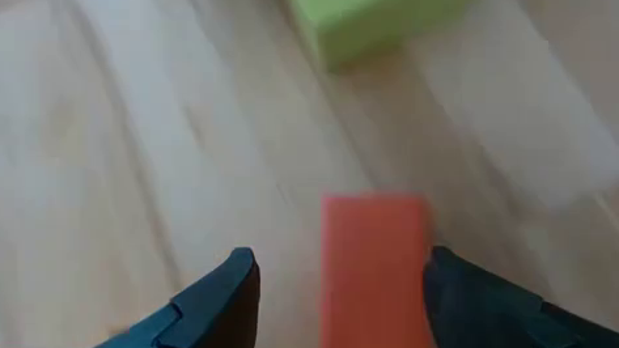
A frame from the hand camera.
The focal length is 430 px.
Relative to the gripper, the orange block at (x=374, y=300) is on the right.
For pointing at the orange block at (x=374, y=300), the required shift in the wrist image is down.
